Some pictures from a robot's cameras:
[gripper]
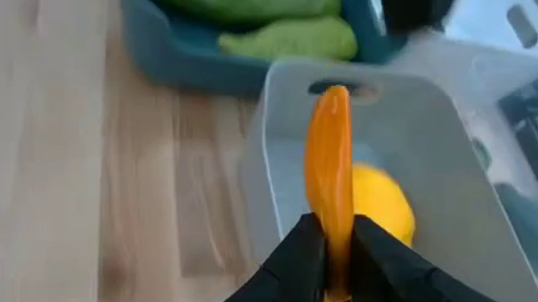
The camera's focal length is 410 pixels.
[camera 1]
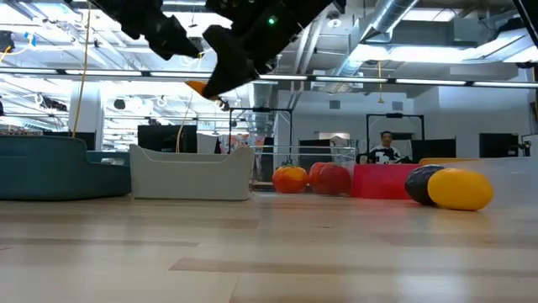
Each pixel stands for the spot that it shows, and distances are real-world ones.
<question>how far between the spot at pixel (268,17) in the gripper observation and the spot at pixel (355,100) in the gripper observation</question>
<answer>Around 103 mm</answer>
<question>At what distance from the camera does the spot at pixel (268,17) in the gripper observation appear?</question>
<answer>Around 333 mm</answer>
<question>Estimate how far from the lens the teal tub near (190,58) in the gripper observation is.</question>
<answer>Around 267 mm</answer>
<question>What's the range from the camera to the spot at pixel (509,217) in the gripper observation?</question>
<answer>Around 301 mm</answer>
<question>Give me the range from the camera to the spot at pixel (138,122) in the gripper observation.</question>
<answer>Around 281 mm</answer>
